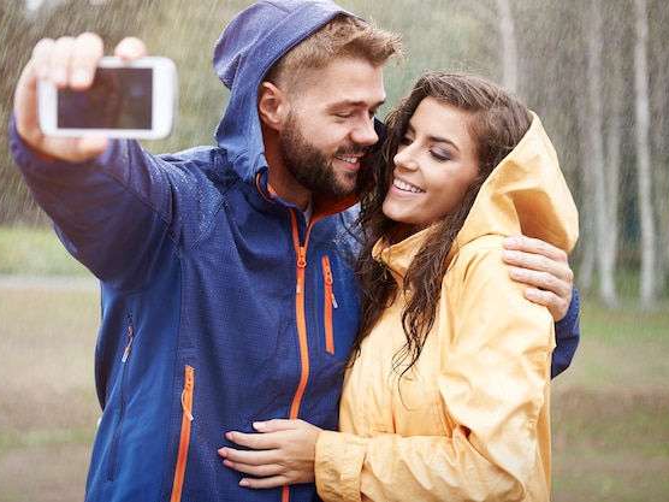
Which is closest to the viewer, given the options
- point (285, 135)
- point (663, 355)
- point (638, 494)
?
point (285, 135)

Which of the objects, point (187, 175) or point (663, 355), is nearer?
point (187, 175)

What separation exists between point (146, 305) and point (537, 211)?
40.6 inches

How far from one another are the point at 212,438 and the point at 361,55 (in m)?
1.16

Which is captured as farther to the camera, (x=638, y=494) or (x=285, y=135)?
(x=638, y=494)

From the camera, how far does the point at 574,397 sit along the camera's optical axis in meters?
10.0

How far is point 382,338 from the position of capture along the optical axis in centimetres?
244

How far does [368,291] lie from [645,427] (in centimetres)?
715

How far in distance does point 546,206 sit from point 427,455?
2.31 feet

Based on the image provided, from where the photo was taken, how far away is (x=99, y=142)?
1.57 metres

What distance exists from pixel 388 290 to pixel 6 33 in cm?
1114

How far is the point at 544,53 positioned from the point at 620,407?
727 centimetres

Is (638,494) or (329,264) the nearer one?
(329,264)

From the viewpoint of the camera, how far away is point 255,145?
2397mm

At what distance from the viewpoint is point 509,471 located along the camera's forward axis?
2.14m

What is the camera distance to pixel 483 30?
1384cm

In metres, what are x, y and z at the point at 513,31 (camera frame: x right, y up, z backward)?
(2.70, 3.31, -13.92)

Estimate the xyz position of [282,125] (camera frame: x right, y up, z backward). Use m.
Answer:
(-0.15, 0.36, -2.67)

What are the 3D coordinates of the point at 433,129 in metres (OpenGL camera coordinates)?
(0.27, 0.33, -2.52)

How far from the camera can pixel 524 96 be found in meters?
14.5

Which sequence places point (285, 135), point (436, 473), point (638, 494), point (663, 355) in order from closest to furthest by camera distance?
1. point (436, 473)
2. point (285, 135)
3. point (638, 494)
4. point (663, 355)

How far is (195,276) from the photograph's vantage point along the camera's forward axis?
2.24m

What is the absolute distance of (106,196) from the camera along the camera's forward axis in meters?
1.87
